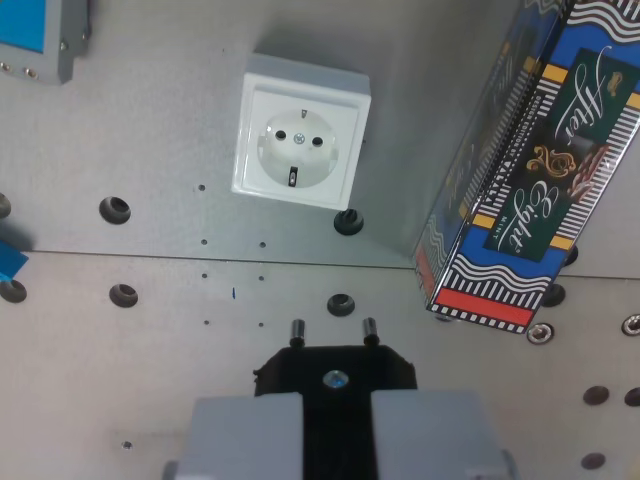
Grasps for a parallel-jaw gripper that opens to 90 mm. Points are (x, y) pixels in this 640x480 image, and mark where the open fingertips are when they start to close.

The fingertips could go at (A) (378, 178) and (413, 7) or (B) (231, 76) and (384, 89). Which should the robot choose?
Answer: B

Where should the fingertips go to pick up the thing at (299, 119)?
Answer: [[222, 114], [377, 143]]

